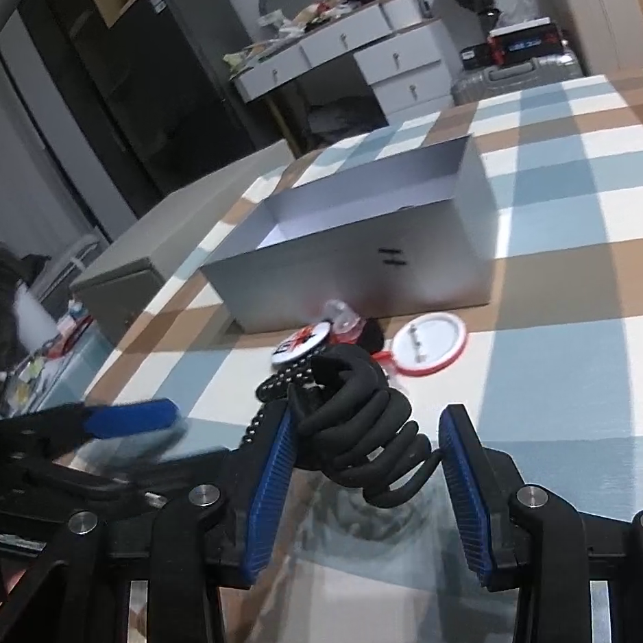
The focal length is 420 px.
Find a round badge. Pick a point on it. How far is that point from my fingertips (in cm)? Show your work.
Where the fingertips would meet: pixel (374, 421), depth ≈ 12.9 cm
Round badge: pixel (429, 343), depth ≈ 21.0 cm
Ahead = object depth - fingertip depth = 21.0 - 12.9 = 8.1 cm
Right of the fingertips ≈ 2.8 cm
Down from the fingertips ≈ -1.7 cm
Total distance = √(ahead² + right² + down²) = √(8.1² + 2.8² + (-1.7)²) = 8.7 cm
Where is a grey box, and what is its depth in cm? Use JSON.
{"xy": [395, 235], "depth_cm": 20.6}
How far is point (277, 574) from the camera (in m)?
0.142
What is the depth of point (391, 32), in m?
1.410
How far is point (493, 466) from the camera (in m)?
0.087
